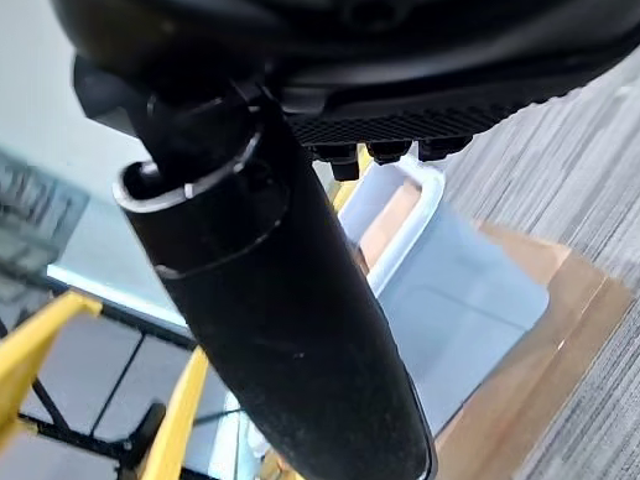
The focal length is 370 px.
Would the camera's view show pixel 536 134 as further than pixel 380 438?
Yes

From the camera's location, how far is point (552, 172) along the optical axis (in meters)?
0.958

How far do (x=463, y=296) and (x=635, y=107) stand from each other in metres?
0.686

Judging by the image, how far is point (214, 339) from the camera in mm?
72

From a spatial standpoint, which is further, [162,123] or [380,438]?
[380,438]

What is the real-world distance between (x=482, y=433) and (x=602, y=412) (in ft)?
0.658

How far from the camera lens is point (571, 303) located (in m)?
0.627

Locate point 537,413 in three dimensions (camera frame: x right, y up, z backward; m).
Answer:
(0.406, -0.323, -0.674)

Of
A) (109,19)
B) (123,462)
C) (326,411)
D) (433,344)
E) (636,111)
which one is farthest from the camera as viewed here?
(123,462)

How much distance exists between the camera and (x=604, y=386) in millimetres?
614

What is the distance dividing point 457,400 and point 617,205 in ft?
1.735

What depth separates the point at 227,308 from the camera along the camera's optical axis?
6.9 cm

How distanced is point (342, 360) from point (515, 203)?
111.4 cm

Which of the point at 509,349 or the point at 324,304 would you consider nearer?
the point at 324,304

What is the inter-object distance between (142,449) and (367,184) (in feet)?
2.903

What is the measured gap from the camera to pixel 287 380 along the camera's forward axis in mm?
75

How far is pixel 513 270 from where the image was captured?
23.07 inches

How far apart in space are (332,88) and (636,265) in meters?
0.837

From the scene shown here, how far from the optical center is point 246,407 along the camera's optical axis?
0.262ft

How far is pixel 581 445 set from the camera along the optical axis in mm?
609

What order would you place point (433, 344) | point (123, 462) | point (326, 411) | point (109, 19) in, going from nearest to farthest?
1. point (109, 19)
2. point (326, 411)
3. point (433, 344)
4. point (123, 462)

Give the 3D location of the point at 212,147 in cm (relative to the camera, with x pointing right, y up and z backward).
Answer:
(-1.7, 1.5, -6.2)

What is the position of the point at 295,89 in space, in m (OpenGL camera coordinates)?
(-0.004, 0.024, -0.060)
